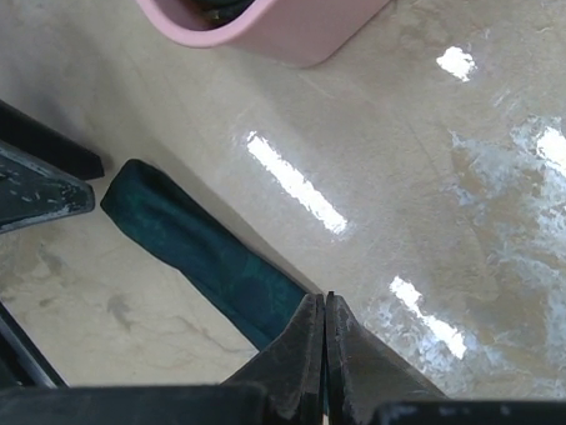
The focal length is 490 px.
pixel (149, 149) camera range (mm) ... 282
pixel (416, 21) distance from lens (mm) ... 217
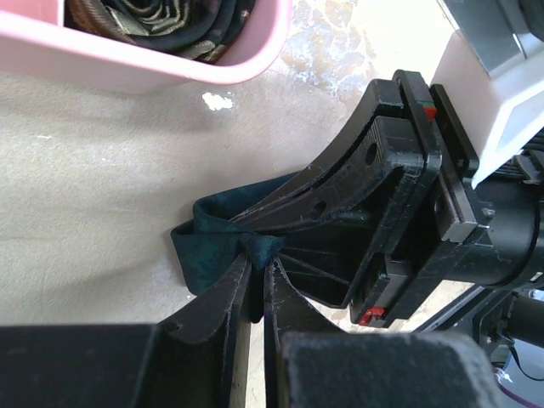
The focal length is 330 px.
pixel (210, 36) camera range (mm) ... 110
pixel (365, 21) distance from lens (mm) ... 253
